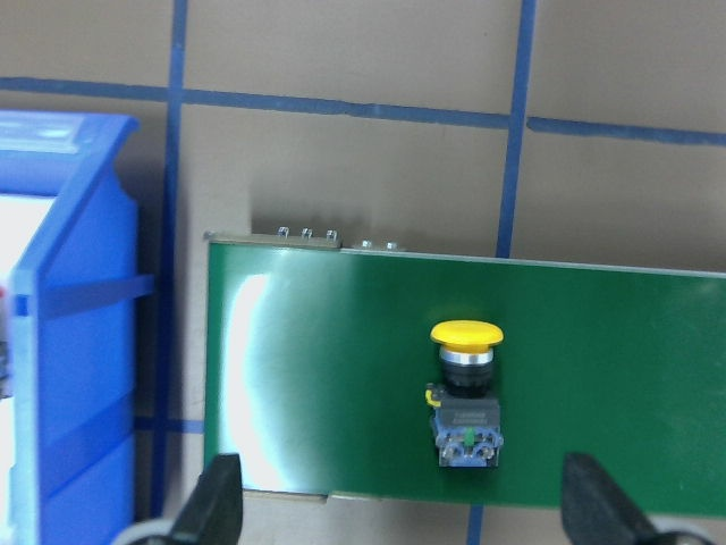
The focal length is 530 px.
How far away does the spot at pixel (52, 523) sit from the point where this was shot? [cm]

Maybe 28.1 centimeters.

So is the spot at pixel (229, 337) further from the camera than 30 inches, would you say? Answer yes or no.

no

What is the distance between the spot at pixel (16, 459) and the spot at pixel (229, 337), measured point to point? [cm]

It's about 11.8 centimeters.

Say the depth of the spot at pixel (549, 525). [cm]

That's 39.4 centimeters.

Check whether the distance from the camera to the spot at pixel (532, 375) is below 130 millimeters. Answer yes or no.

no

